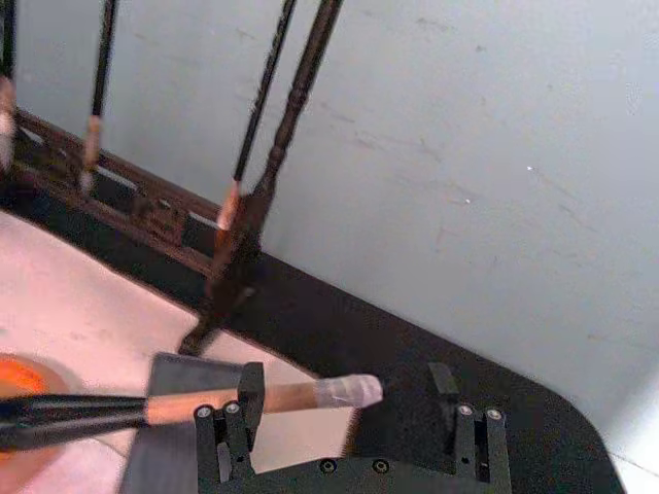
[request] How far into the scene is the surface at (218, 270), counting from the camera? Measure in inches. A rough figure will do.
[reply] 11 in
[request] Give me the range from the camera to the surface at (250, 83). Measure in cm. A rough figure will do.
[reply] 43 cm
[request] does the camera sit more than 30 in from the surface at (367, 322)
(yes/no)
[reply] no
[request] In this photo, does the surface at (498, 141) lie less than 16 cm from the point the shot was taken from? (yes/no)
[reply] no
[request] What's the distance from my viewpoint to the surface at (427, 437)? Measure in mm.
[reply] 326 mm
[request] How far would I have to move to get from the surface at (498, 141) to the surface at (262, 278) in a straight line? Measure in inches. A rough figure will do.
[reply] 11 in
